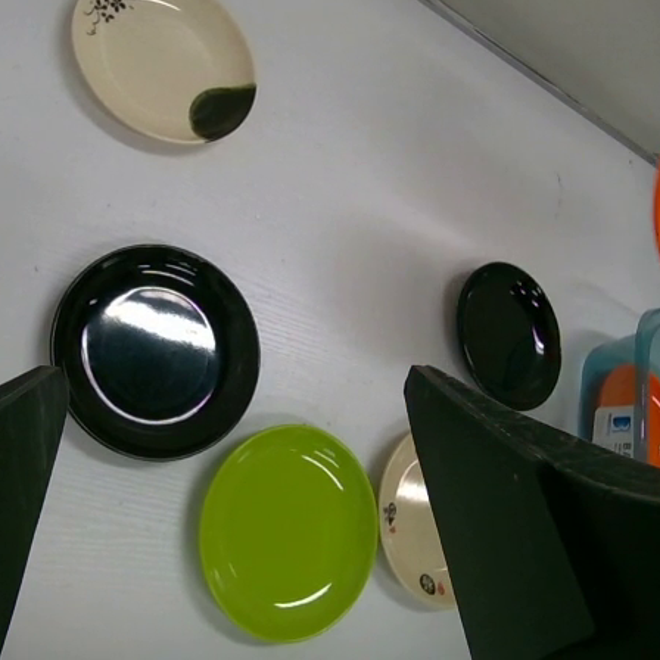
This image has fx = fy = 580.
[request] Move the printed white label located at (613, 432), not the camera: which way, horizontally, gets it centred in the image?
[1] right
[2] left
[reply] [2] left
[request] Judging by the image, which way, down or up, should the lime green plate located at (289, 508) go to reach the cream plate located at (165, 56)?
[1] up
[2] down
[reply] [1] up
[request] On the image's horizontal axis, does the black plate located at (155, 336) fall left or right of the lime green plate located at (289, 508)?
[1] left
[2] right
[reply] [1] left
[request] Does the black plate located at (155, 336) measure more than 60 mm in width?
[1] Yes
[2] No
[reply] [1] Yes
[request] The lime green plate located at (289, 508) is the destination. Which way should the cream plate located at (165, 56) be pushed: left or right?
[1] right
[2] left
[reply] [1] right
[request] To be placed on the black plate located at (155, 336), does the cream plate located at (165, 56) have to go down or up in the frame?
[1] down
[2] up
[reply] [1] down
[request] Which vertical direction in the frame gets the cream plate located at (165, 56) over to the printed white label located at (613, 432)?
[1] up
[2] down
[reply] [2] down
